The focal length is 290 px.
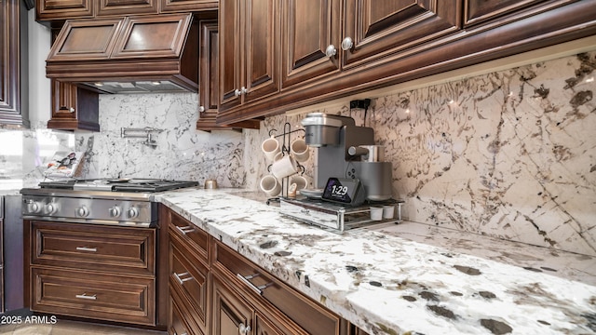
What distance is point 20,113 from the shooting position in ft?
7.44

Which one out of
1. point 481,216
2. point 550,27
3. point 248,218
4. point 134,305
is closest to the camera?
point 550,27

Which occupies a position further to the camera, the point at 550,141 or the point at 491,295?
the point at 550,141

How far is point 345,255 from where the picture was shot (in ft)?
2.22

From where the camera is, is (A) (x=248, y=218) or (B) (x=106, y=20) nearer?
(A) (x=248, y=218)

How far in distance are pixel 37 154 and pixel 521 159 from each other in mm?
3253

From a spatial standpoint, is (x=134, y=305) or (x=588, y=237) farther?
(x=134, y=305)

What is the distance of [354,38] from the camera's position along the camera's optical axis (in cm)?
83

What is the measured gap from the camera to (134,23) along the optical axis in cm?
204

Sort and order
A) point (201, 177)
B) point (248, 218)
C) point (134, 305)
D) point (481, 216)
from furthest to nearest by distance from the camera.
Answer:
1. point (201, 177)
2. point (134, 305)
3. point (248, 218)
4. point (481, 216)

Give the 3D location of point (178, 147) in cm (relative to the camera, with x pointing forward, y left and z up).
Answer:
(249, 103, 17)

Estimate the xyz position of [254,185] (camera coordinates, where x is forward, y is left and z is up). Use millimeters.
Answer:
(2184, 328, -137)

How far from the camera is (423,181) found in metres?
1.02

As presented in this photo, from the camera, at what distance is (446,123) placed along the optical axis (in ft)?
3.13

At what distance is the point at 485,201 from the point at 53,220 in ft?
7.75

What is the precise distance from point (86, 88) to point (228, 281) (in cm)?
227

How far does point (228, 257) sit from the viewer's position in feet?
3.14

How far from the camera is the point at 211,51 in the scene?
215 centimetres

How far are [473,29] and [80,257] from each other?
7.60 ft

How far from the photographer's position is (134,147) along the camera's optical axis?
8.30ft

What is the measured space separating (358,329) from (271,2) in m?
1.25

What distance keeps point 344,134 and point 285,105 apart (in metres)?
0.27

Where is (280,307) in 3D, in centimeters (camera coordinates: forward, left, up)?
(70, 4, -34)
